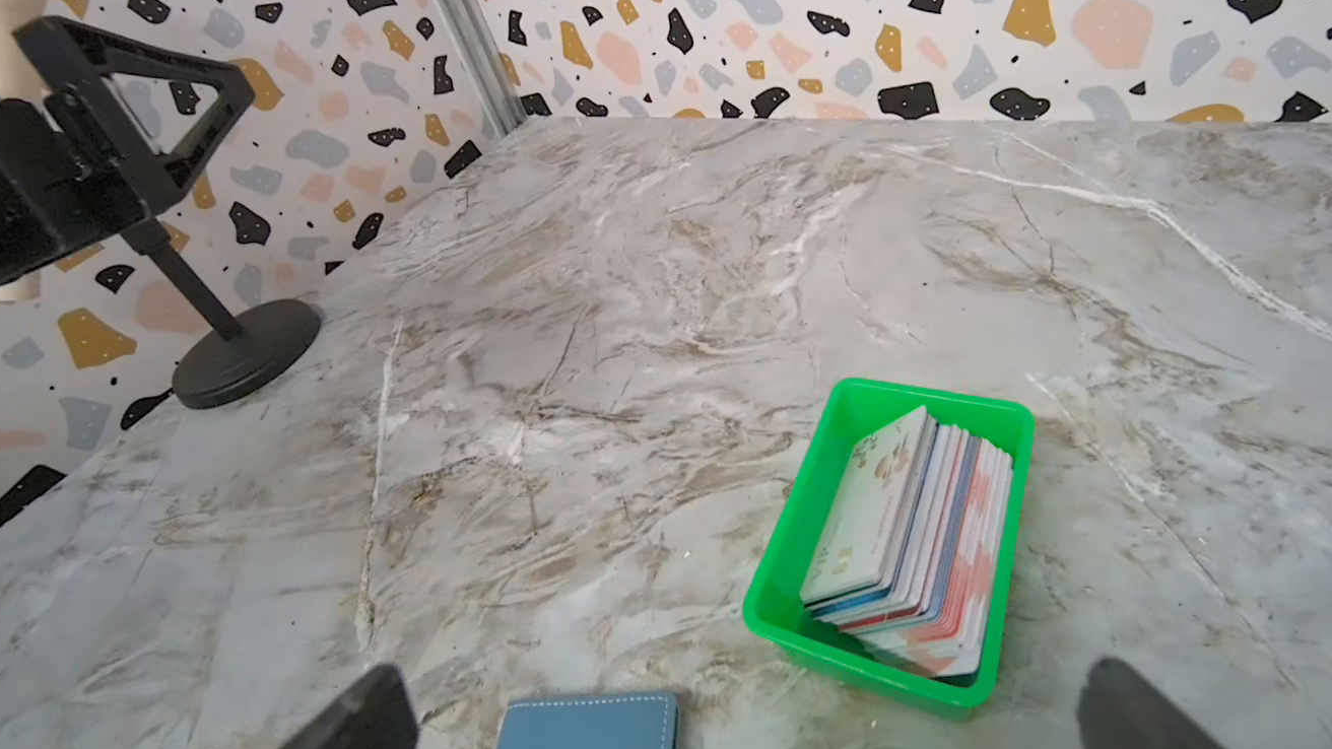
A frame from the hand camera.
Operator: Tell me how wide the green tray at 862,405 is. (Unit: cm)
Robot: 9.6
